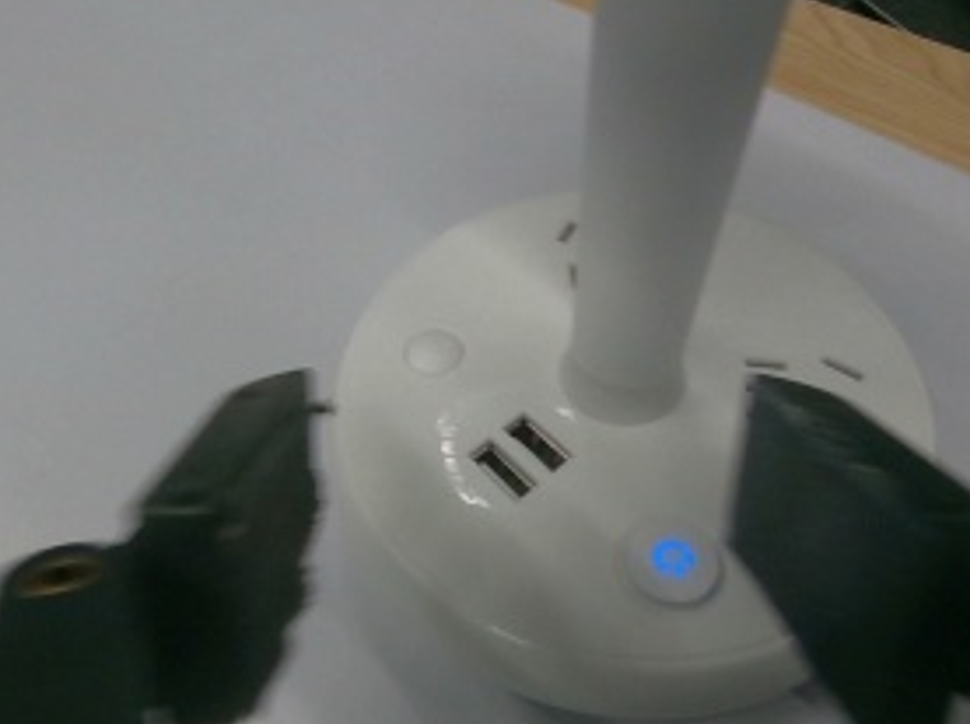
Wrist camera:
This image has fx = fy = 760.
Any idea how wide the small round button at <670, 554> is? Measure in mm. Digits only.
15
